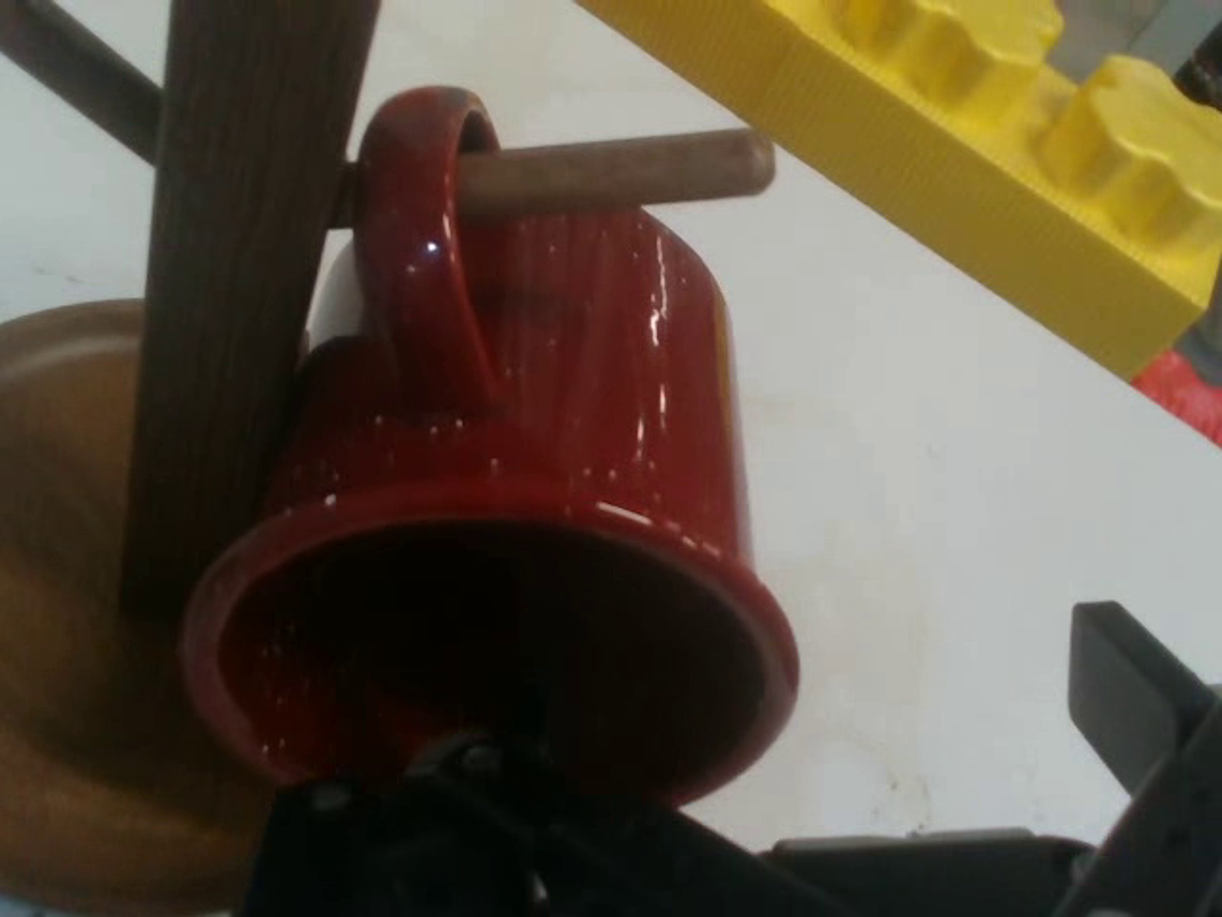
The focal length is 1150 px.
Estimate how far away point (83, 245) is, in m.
0.32
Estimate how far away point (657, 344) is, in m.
0.19
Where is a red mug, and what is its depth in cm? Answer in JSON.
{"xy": [499, 543], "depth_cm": 24.3}
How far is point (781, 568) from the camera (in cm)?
33.6
